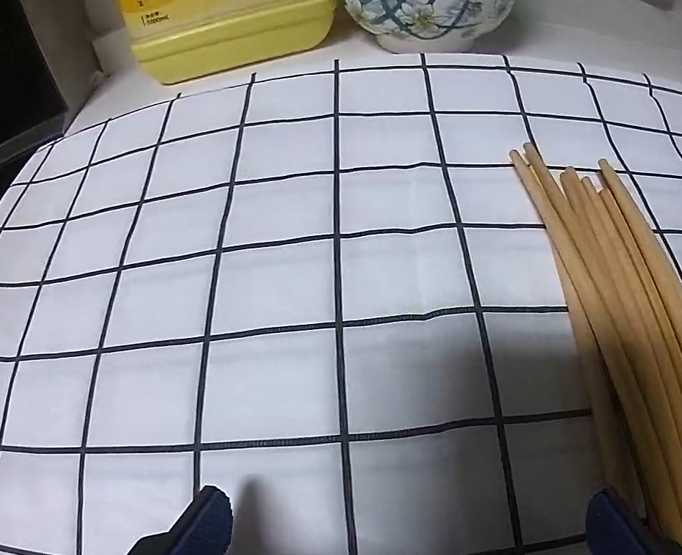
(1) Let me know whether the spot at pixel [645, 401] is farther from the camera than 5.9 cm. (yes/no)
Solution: Yes
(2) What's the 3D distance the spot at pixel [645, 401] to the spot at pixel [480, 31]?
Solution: About 23 cm
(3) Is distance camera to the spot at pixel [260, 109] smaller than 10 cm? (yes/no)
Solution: No
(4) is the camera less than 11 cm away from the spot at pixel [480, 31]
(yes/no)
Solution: No
